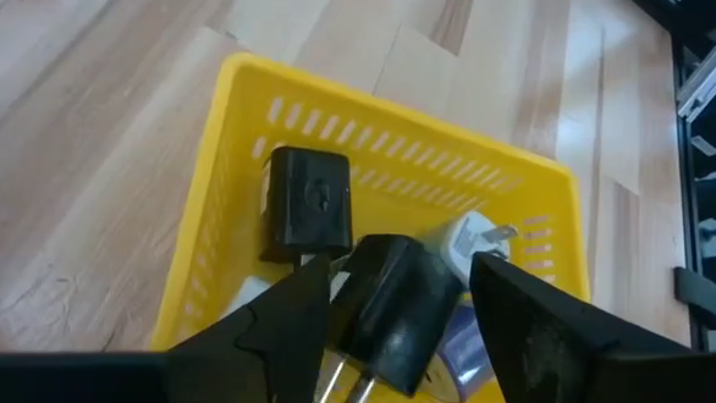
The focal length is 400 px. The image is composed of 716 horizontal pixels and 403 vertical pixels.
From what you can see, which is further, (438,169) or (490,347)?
(438,169)

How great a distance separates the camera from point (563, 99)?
29.3 centimetres

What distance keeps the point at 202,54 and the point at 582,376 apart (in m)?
0.191

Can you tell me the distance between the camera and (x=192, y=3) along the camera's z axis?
192 mm

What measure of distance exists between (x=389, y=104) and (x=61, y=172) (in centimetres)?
12.4

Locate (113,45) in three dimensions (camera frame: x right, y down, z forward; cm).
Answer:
(-10.4, -6.6, 17.0)

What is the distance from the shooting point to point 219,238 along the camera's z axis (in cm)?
14.9

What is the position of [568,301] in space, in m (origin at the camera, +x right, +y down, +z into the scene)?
(0.041, 0.019, 0.074)

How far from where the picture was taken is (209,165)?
111mm

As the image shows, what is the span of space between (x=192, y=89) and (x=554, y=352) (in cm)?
17.3

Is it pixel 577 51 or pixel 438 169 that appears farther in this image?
pixel 577 51

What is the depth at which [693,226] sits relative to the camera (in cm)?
31.3

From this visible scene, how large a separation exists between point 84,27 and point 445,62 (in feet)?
0.625

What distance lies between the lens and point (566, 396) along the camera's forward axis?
2.50 inches

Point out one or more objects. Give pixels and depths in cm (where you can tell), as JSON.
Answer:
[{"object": "black block", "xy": [310, 202], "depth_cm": 14.9}, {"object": "black plug adapter", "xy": [395, 310], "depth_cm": 12.9}, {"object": "yellow tray", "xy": [240, 116]}]

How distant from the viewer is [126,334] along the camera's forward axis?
0.461 feet

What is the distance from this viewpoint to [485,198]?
0.196 meters

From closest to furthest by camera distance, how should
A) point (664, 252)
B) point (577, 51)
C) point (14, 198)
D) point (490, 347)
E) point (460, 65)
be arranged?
1. point (490, 347)
2. point (14, 198)
3. point (460, 65)
4. point (664, 252)
5. point (577, 51)
